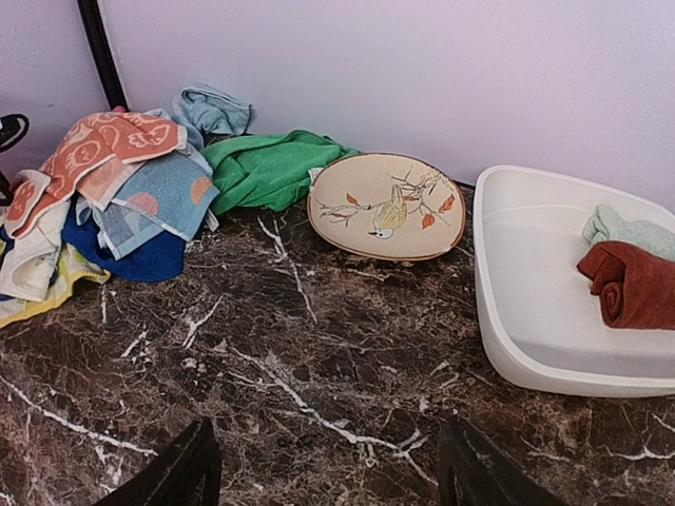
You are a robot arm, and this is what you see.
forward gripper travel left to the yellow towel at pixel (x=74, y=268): 25.7cm
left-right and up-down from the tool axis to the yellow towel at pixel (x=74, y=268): left: 30.7cm; down: 8.5cm
